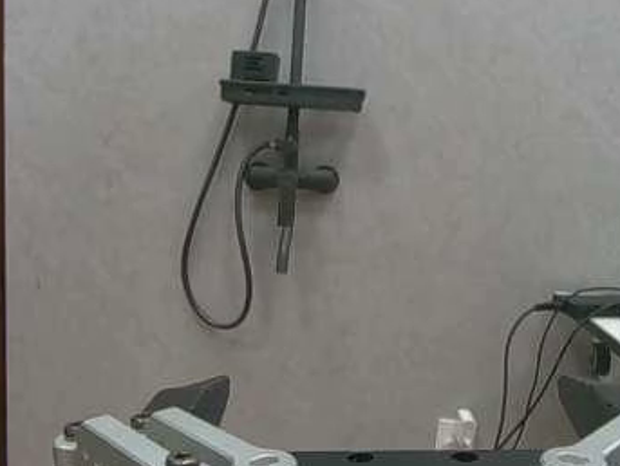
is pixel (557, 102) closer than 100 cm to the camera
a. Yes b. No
b.
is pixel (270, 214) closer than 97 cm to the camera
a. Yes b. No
b.
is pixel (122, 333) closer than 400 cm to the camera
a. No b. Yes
b.
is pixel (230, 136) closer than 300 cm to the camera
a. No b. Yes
b.
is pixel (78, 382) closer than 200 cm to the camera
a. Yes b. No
a.
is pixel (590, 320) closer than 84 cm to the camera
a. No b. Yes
a.
